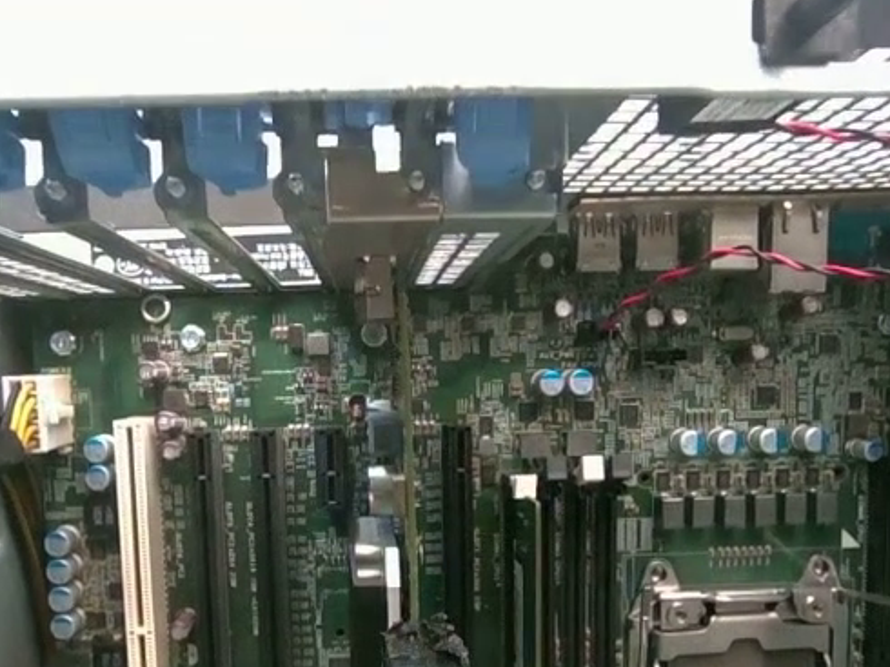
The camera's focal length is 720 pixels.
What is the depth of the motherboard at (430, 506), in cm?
24.0
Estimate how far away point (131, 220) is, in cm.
12.6
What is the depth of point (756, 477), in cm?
23.7
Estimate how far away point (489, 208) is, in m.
0.122
